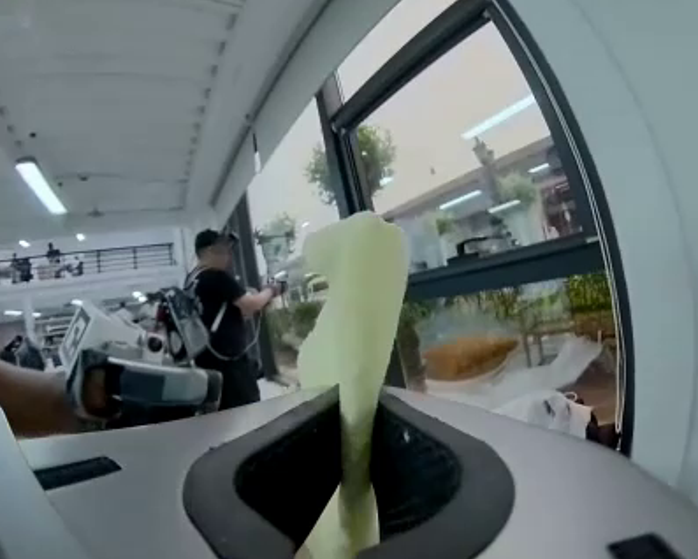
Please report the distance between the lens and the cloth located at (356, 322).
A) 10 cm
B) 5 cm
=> A) 10 cm
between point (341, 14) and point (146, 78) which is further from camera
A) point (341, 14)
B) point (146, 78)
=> B) point (146, 78)
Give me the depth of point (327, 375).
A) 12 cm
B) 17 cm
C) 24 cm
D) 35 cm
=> A) 12 cm
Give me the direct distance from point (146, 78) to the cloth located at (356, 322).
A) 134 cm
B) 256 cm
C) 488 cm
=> B) 256 cm
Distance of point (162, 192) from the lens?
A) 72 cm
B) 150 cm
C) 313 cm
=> C) 313 cm
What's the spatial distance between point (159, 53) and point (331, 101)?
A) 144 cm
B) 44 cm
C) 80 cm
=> A) 144 cm
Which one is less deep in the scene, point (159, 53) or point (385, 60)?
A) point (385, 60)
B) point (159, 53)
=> A) point (385, 60)
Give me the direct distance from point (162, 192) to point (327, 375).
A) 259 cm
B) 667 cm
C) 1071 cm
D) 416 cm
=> D) 416 cm
